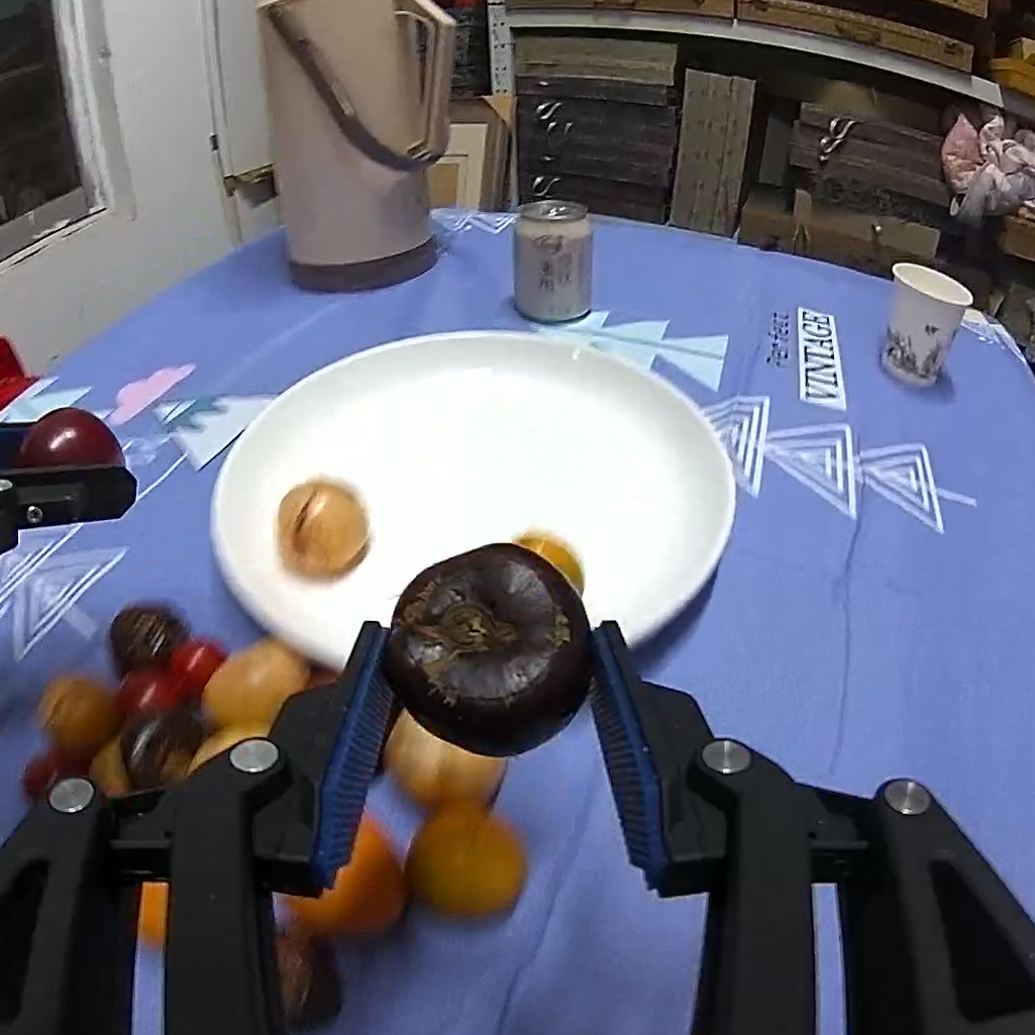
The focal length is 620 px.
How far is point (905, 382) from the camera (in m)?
0.42
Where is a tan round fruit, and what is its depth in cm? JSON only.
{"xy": [323, 526], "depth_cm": 26.9}
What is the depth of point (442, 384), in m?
0.40
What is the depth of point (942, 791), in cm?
18.0
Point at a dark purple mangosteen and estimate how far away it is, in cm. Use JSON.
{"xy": [493, 650], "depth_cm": 10.7}
